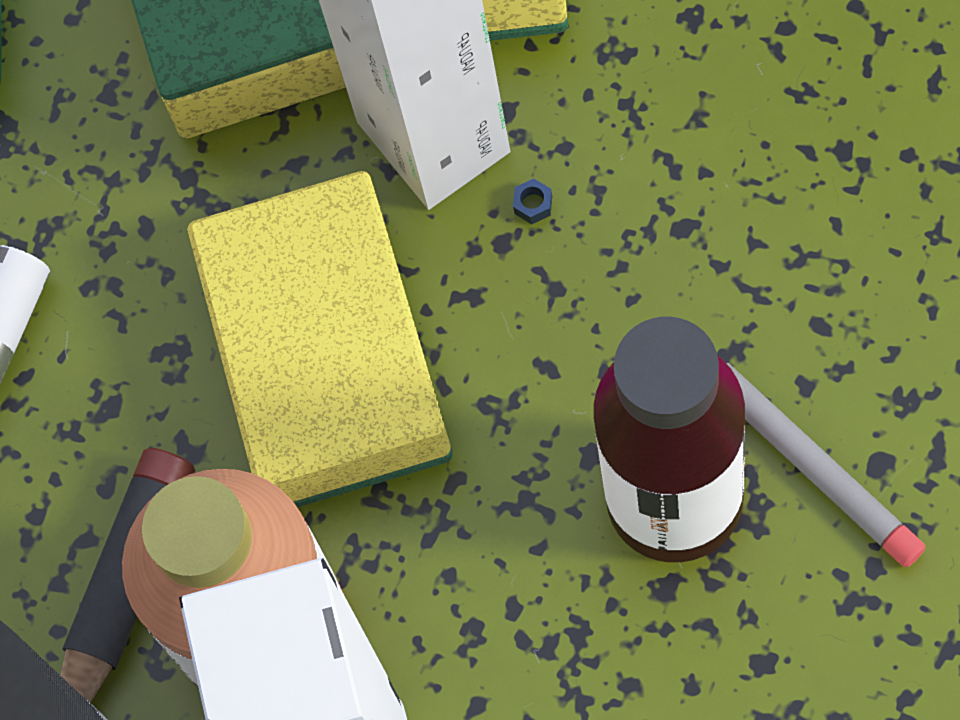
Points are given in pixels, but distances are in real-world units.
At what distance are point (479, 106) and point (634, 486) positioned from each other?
15.5 cm

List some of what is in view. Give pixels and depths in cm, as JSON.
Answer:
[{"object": "nut", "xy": [532, 190], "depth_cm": 88.3}, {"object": "pen", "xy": [829, 476], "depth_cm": 83.0}]

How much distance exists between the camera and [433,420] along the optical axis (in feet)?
2.71

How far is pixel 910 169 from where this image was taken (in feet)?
2.88

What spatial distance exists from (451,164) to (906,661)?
0.23 m

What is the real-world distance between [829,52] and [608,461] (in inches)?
8.20

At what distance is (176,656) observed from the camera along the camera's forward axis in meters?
0.77

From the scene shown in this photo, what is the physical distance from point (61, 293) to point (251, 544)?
0.18 meters

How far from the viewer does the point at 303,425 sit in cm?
82.9

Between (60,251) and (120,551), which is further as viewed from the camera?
(60,251)

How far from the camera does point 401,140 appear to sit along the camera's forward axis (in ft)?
2.78

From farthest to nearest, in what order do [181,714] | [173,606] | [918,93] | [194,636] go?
[918,93] → [181,714] → [173,606] → [194,636]

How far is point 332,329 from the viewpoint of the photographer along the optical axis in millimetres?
840

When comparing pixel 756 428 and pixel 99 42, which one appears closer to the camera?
pixel 756 428

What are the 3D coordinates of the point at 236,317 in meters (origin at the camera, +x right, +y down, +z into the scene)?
(-0.082, -0.014, 0.845)

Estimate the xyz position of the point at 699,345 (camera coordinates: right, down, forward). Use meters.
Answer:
(0.063, -0.004, 0.726)

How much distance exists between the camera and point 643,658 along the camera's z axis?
0.82 metres

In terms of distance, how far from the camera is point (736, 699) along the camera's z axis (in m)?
0.82
